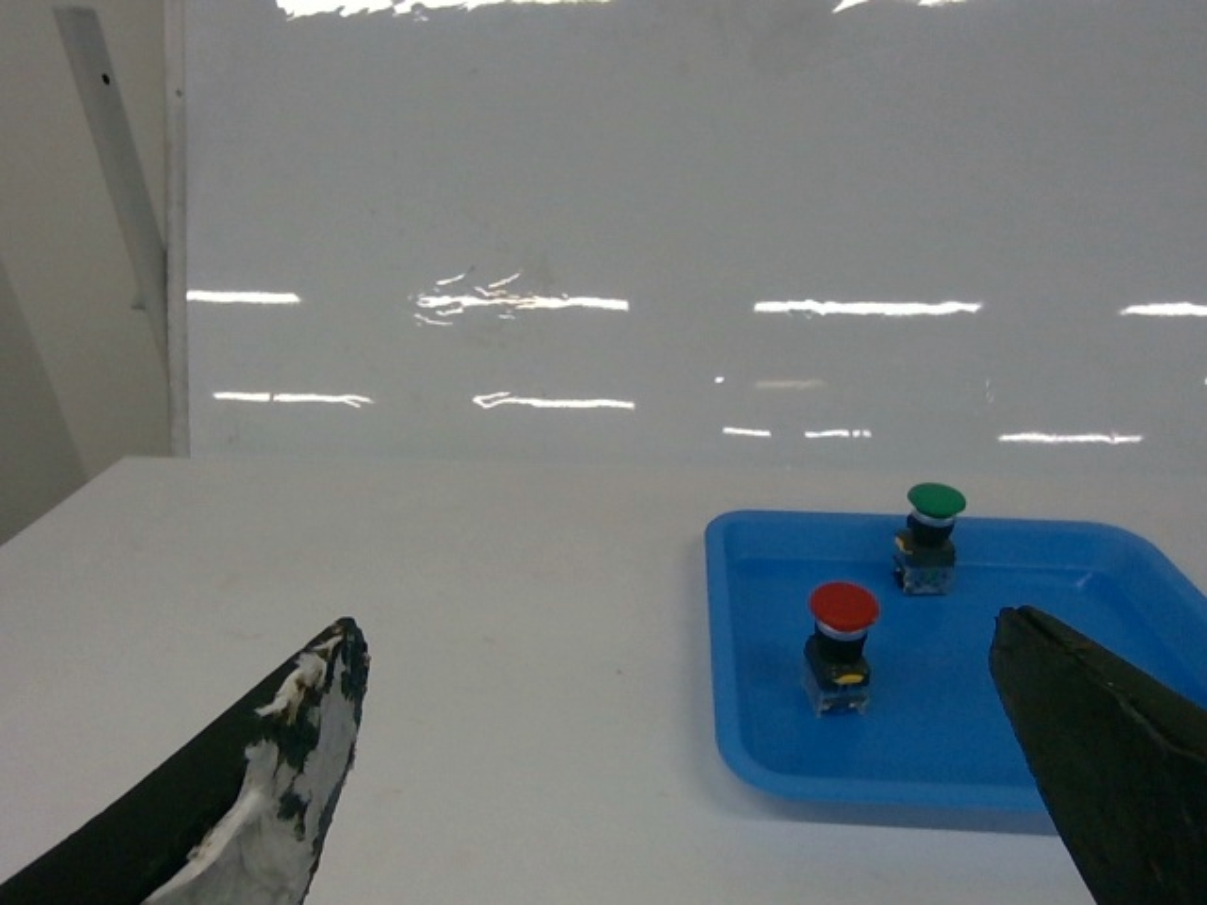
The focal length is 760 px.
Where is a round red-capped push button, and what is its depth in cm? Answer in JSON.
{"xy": [843, 608], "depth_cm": 42.3}
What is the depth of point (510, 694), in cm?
47.9
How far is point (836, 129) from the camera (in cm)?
69.1
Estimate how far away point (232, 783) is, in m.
0.070
